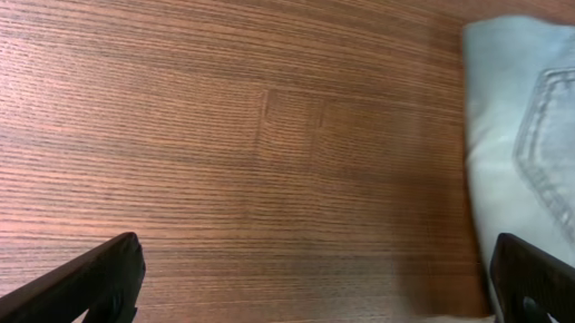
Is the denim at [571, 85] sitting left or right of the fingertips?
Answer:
Right.
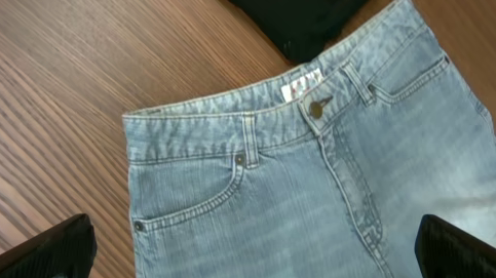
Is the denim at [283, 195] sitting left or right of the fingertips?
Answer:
Right.
